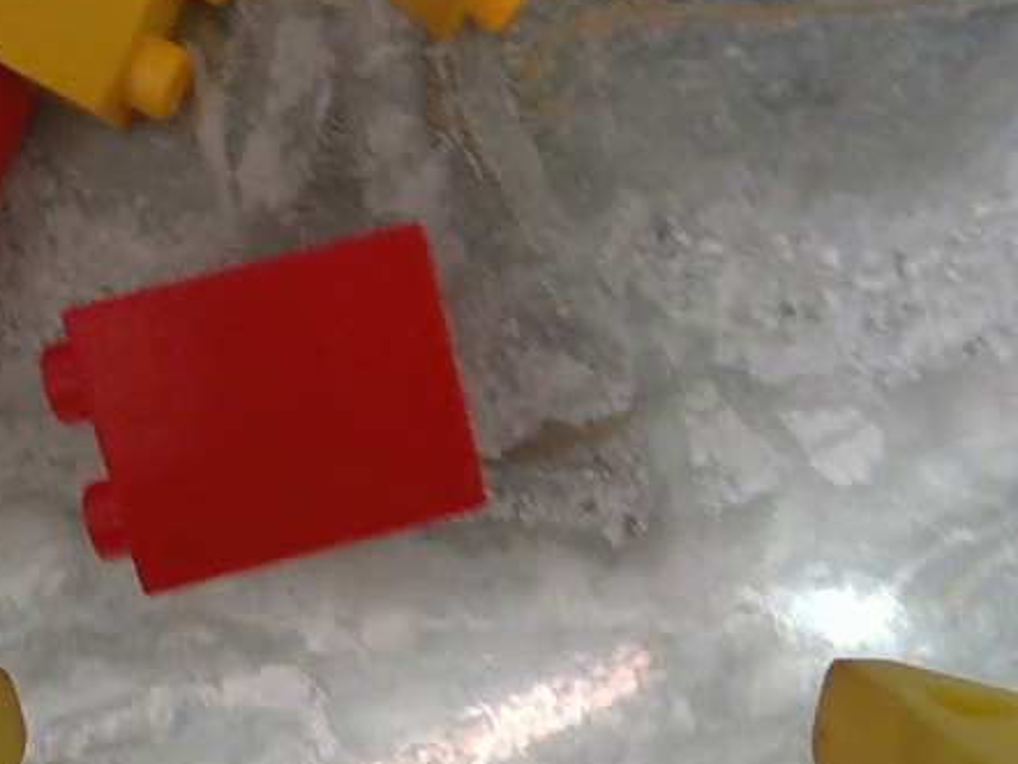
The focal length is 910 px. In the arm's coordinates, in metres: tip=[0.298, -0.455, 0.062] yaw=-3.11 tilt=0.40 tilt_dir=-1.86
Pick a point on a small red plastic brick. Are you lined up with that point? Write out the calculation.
Small red plastic brick: at (275, 407)
Spot straight below the gripper: (379, 601)
Offset right in the picture ≈ -0.014 m
Offset up in the picture ≈ 0.031 m
Picture right, in the arm's axes = (cos(yaw), sin(yaw)) = (cos(-3.11), sin(-3.11)) = (-1.000, -0.032)
Picture up, in the arm's axes = (-sin(yaw), cos(yaw)) = (0.032, -1.000)
Move = offset right × picture right + offset up × picture up = -0.014 × (-1.000, -0.032) + 0.031 × (0.032, -1.000) = (0.015, -0.031) m
Goal = tip + move = (0.298, -0.455) + (0.015, -0.031) = (0.313, -0.486) m
Distance to move = √(0.015² + (-0.031)²) = 0.034 m
Lined up (within 0.02 m)? 0.034 ≥ 0.02, so no
